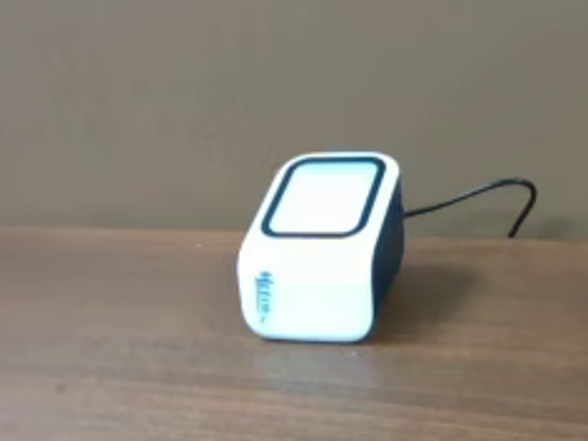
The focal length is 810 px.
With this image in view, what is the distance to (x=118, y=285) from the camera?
66.3 centimetres

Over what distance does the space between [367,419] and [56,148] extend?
1.563ft

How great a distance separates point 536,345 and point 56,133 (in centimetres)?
50.4

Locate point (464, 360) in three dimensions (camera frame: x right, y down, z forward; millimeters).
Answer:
(102, 83, 471)

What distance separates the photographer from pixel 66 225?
32.79 inches

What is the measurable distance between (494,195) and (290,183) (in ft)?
0.564

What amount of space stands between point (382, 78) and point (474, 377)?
0.898 feet

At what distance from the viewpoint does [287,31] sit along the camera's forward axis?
0.656 meters

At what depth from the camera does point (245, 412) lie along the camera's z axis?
461 mm

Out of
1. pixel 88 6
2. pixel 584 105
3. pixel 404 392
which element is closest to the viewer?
pixel 404 392

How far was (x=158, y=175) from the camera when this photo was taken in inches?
30.04

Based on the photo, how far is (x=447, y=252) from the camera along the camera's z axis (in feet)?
2.033

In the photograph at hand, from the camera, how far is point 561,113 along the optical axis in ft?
1.924

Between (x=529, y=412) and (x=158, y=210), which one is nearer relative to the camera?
(x=529, y=412)

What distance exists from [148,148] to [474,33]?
313 millimetres

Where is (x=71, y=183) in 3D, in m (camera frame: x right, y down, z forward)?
(-0.203, -0.032, 0.809)

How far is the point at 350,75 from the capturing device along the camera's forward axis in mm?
648

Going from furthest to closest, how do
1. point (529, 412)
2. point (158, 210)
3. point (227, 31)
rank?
point (158, 210), point (227, 31), point (529, 412)

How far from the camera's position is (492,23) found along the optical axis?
58.4 cm

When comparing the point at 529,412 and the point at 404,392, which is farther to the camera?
the point at 404,392

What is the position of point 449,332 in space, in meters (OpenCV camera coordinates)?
(0.100, 0.072, 0.506)

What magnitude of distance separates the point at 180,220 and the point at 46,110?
153 mm
